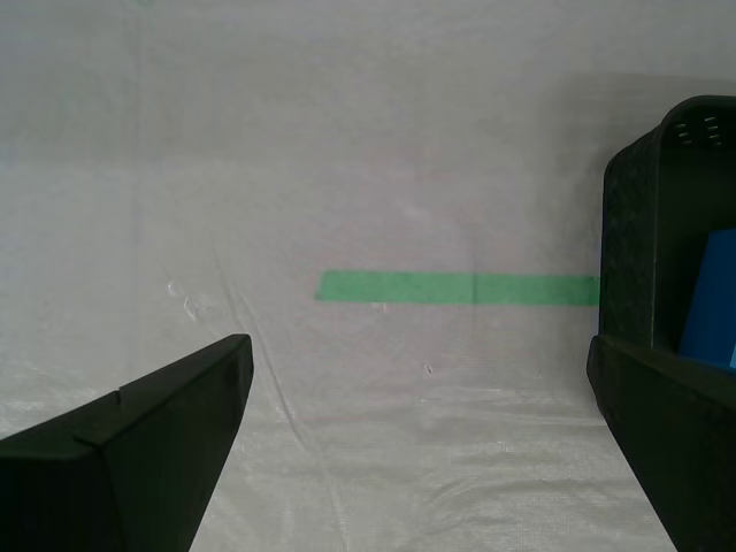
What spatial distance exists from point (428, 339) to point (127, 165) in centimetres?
21.2

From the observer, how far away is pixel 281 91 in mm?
272

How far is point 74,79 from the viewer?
10.62 inches

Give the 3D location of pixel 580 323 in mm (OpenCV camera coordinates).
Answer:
(126, 26, 279)

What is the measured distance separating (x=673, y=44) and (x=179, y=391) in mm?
345

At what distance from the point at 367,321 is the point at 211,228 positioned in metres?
0.110

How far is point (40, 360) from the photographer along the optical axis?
269mm

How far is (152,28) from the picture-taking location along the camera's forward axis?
0.271 metres

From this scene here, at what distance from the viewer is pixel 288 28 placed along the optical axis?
0.272 m

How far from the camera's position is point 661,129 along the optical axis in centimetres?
22.3

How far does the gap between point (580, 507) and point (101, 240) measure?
13.26 inches

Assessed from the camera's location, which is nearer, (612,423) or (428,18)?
(612,423)

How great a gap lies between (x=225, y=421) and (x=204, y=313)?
19.6 cm

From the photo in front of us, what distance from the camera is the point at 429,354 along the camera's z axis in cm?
27.5

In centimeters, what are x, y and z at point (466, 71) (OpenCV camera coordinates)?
(5.5, -12.9, 27.6)

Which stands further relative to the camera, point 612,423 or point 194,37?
point 194,37

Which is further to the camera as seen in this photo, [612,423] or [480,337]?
[480,337]

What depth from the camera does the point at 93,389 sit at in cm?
26.9

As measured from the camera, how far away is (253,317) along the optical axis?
27.2 centimetres

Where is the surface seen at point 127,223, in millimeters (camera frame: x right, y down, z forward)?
(-152, -35, 270)

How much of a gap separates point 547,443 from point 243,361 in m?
0.238
